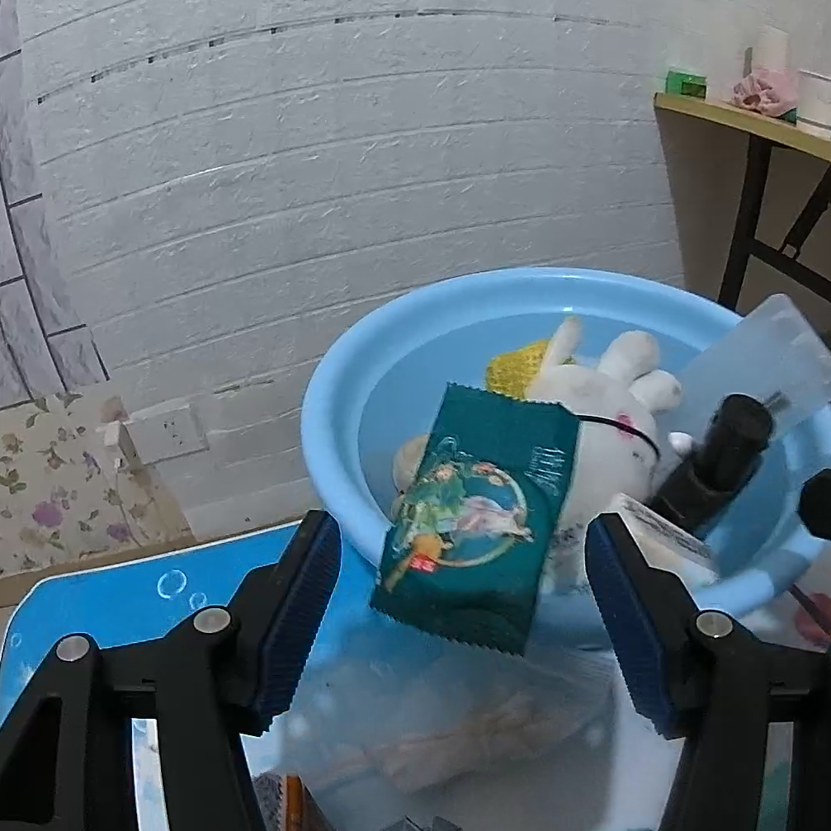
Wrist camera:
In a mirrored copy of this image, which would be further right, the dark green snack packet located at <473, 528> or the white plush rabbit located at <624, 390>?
The dark green snack packet.
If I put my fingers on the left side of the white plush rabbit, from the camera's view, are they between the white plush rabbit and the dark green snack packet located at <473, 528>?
Yes.
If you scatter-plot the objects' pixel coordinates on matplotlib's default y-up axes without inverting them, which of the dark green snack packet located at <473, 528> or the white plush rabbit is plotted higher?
The dark green snack packet.
